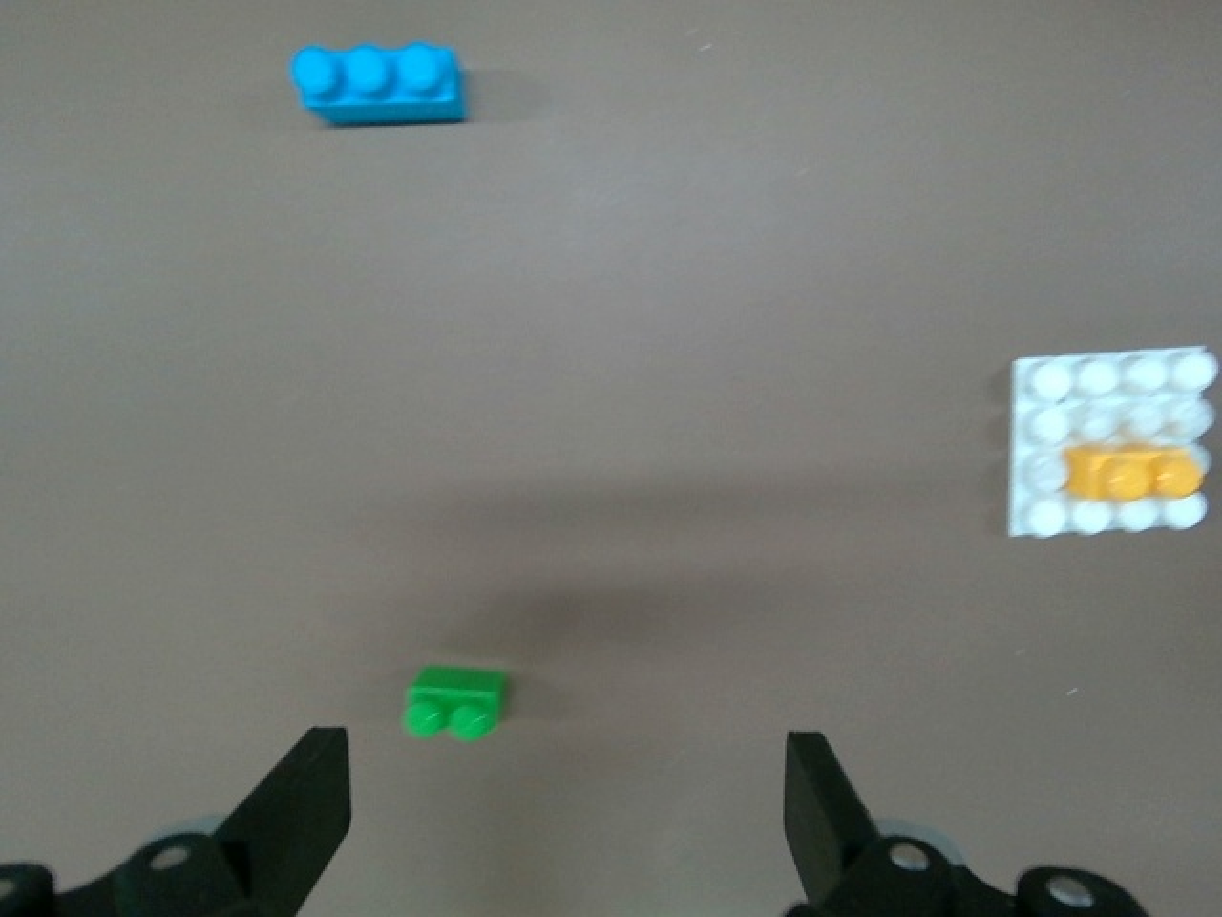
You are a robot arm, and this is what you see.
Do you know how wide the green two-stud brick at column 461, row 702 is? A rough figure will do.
0.07 m
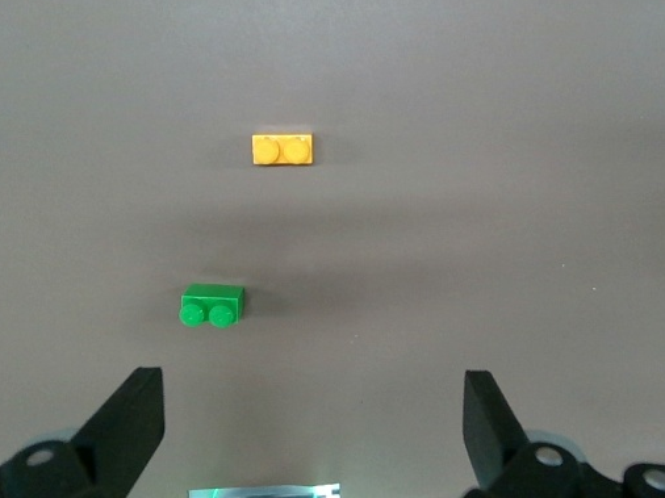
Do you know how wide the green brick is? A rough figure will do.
0.07 m
